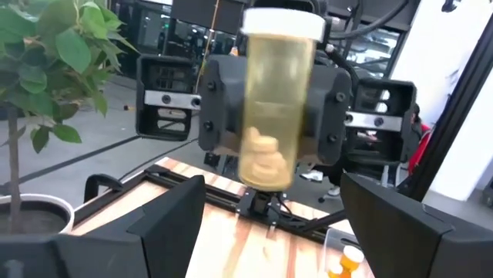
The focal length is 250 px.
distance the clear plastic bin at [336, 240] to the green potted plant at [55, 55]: 0.675 m
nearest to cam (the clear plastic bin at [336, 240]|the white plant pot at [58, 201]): The white plant pot
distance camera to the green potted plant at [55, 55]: 0.235 m
